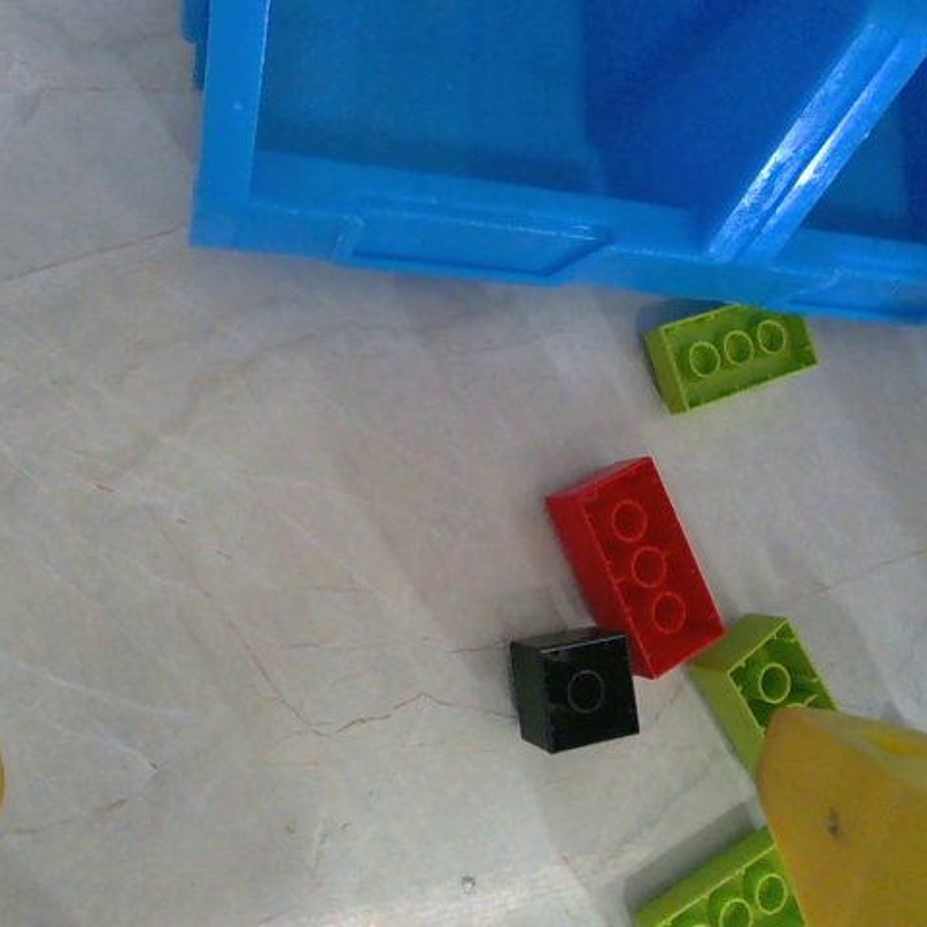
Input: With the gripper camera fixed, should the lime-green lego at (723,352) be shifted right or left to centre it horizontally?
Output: Left.
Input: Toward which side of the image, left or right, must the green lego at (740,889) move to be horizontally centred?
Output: Left.
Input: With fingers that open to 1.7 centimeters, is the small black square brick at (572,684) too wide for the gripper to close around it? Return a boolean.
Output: True
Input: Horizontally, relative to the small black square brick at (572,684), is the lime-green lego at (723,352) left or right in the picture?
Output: Right.
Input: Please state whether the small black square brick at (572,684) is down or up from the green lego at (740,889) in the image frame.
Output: Up.
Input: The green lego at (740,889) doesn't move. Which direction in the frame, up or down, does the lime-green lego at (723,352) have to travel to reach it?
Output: Down.
